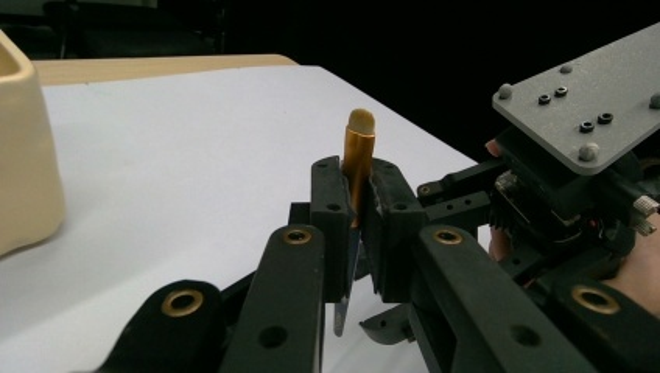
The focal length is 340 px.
[INFO] the cream square cup at [24, 156] camera range: 168 mm
[INFO] distance from the spot at pixel [151, 207] to the cream square cup at [24, 156]: 99 mm
[INFO] the spot at pixel [61, 67] range from camera: 405 mm
[INFO] the spot at pixel [411, 145] depth: 497 mm
[INFO] the spot at pixel [436, 201] depth estimate: 202 mm
[INFO] depth of the spot at pixel [123, 95]: 364 mm
[INFO] the spot at pixel [315, 125] compared to the spot at pixel [408, 292], nearer: the spot at pixel [408, 292]
[INFO] line length the spot at pixel [436, 201] to the spot at pixel [61, 67]: 464 mm
